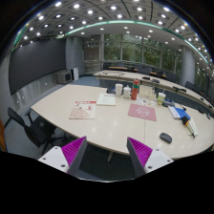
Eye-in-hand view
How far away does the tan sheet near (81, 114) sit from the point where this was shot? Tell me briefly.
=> Approximately 0.679 meters.
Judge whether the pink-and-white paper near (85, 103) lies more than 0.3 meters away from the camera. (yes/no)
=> yes
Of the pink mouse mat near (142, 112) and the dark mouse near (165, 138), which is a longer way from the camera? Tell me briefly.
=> Farther: the pink mouse mat
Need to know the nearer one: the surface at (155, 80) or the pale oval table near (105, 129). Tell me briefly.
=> The pale oval table near (105, 129), by the look of it.
